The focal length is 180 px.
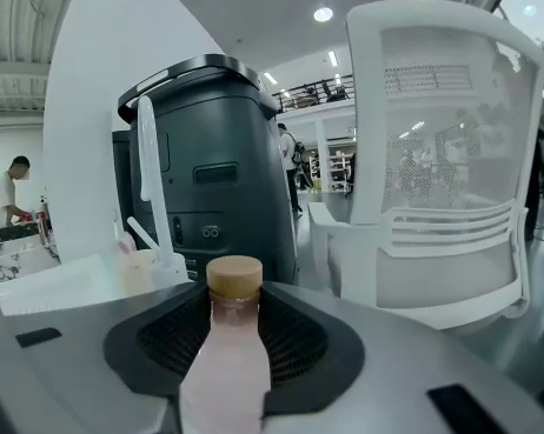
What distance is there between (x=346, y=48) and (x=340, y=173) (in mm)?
3763

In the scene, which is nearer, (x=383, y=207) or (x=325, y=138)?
(x=383, y=207)

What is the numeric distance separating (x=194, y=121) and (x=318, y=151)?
18.590 ft

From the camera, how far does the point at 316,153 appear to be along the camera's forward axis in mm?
5681

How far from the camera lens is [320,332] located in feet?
0.220

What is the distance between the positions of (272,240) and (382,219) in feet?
1.007

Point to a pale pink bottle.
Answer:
(225,373)

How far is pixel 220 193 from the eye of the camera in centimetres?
45.2

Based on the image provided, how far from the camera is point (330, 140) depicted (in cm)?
538.7

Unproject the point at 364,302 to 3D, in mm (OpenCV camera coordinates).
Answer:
(156, 143, 278)

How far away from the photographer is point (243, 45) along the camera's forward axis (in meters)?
3.662

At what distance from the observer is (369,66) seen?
176 mm

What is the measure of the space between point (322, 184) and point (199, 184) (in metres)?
5.556

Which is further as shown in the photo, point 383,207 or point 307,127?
point 307,127

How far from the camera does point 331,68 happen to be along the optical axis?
13.984 feet

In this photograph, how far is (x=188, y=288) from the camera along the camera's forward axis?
95 mm

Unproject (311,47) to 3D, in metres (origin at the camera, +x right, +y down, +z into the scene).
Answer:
(1.365, -4.784, 3.834)

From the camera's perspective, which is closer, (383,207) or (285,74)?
(383,207)
